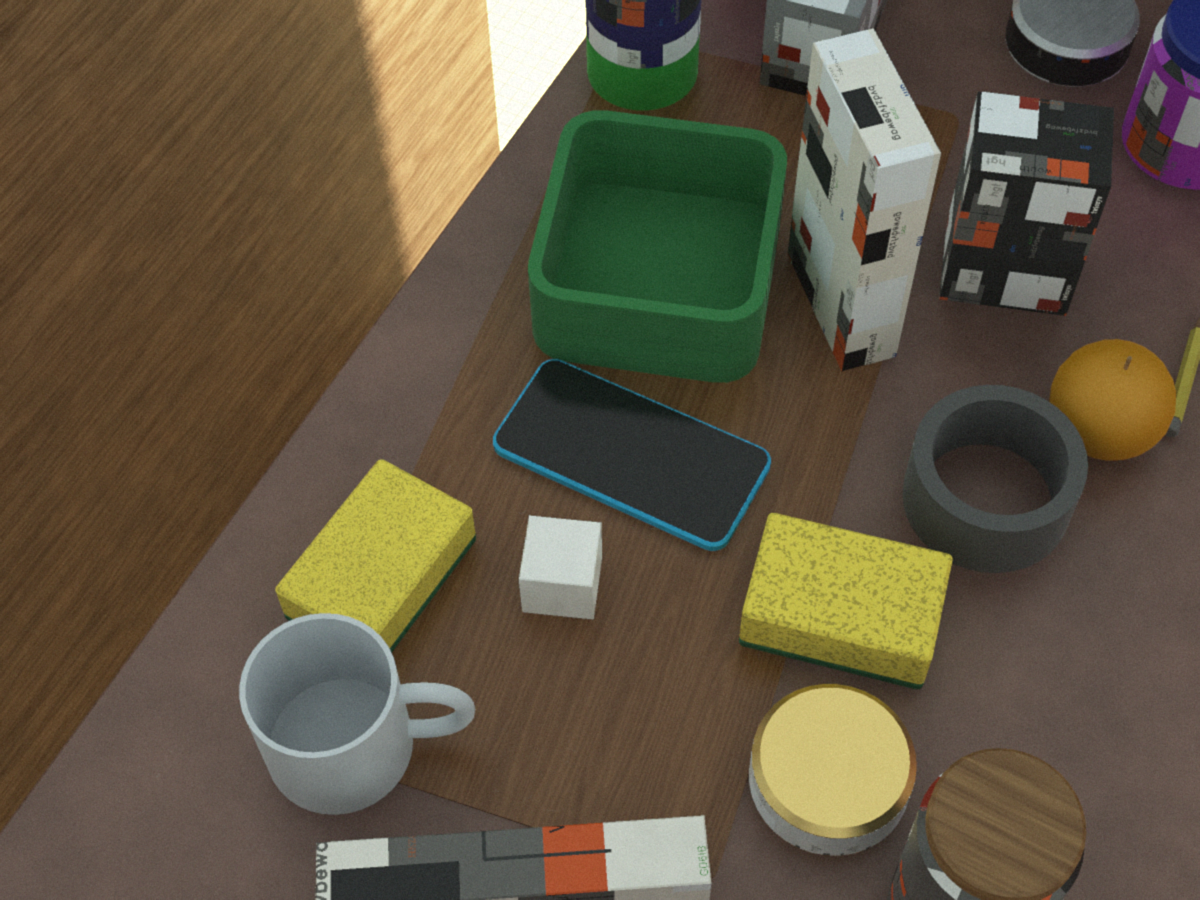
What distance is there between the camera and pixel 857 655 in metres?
0.967

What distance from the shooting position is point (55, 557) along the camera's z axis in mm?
1511

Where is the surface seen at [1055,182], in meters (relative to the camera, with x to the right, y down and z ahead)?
(0.258, -0.151, 1.016)

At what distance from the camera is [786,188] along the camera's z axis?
117.1 cm

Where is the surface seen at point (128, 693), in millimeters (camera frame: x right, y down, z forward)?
(-260, 134, 989)

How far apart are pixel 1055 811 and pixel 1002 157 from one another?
396 millimetres

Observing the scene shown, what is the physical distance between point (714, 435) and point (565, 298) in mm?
120

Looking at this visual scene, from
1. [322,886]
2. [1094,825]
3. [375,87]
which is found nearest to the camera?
[322,886]

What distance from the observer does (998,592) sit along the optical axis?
1015mm

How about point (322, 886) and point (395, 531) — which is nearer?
point (322, 886)

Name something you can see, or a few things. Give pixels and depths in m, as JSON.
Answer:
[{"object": "cube", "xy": [561, 567], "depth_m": 0.979}, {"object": "phone", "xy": [633, 454], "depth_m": 1.055}]

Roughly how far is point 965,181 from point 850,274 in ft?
0.300

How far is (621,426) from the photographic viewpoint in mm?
1065

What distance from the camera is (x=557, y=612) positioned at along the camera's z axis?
1005 millimetres

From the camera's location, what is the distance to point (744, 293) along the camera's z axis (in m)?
1.123

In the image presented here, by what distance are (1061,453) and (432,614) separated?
1.206 feet

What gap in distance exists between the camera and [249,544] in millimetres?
1038
